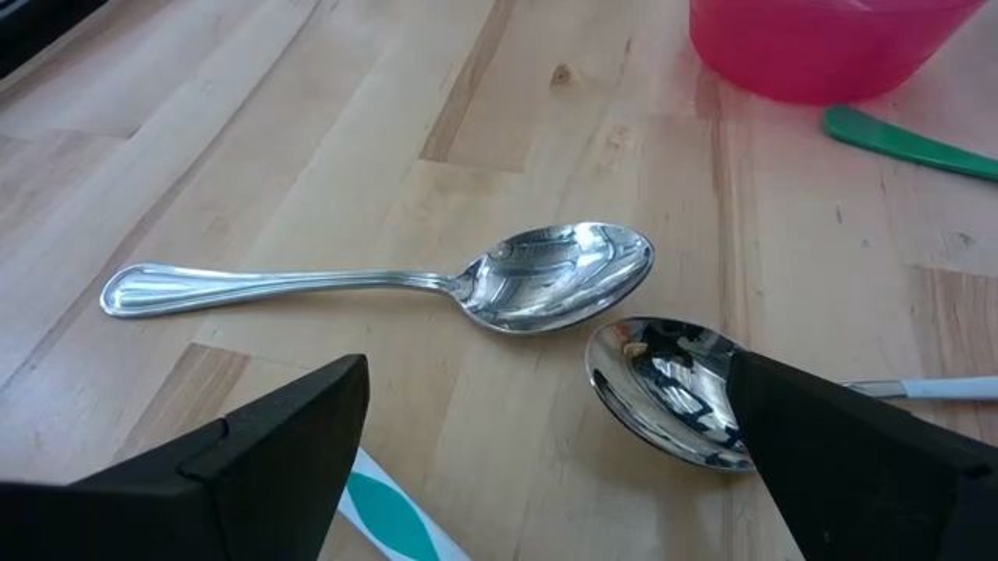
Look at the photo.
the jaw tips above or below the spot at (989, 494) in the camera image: above
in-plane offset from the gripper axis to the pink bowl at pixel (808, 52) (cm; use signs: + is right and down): (10.9, -7.4)
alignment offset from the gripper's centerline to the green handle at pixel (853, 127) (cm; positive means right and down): (13.4, -4.6)
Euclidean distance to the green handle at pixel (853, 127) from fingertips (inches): 7.3
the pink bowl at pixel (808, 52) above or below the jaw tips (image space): above
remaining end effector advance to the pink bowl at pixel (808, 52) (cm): 11.9
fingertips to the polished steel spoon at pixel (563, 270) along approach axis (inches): 1.9
